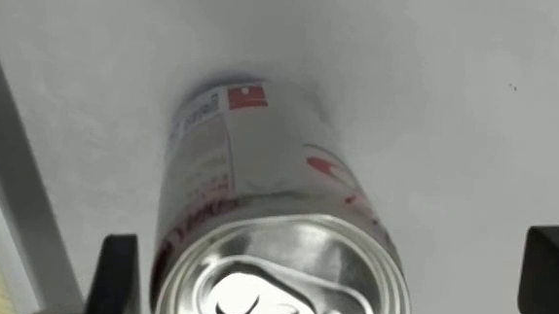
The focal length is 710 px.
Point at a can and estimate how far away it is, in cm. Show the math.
Location: (279, 287)
Opposite edges: (156, 237), (399, 264)
Span in pixels = sqrt((399 - 156)**2 + (264 - 237)**2) = 244 px
Actual span ~ 5.3 cm
Depth = focal length * actual span / span in pixels = 710 * 5.3 / 244 = 15.4 cm
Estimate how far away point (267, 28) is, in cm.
23.2
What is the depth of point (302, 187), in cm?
15.2
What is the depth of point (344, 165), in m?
0.177
